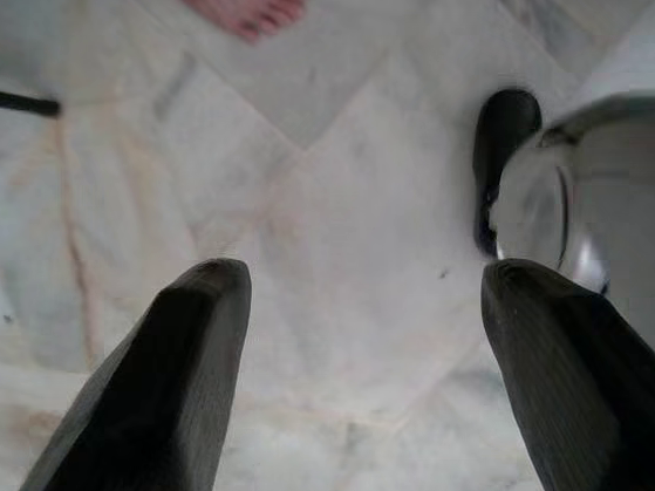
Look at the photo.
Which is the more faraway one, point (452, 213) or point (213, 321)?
Point (452, 213) is farther.
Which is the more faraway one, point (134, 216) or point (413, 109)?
Point (134, 216) is farther.
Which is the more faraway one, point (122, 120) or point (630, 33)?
Point (122, 120) is farther.
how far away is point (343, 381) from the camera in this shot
It's 26.1 inches away.
